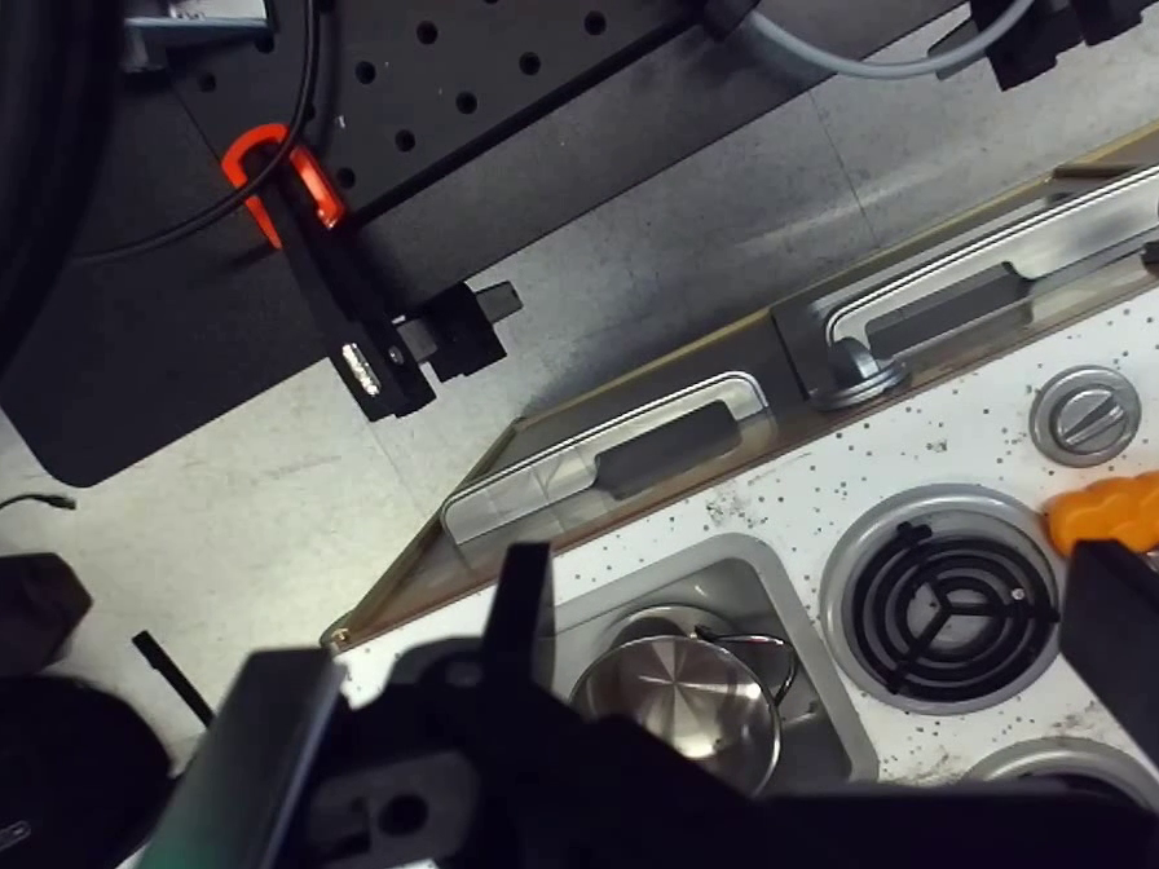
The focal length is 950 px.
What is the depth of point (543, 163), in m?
0.343
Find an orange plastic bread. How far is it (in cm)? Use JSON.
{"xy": [1148, 508], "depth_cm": 49.3}
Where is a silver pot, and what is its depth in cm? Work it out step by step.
Pixel: (665, 680)
Opposite edges: (615, 646), (780, 724)
Size in the image = √((780 - 615)² + (724 - 646)²) = 183 px
True size ≈ 11.2 cm
Depth = focal length × true size / size in the image = 950 × 11.2 / 183 = 58.1 cm
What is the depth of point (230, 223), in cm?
36.0
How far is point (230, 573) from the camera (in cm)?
123.0
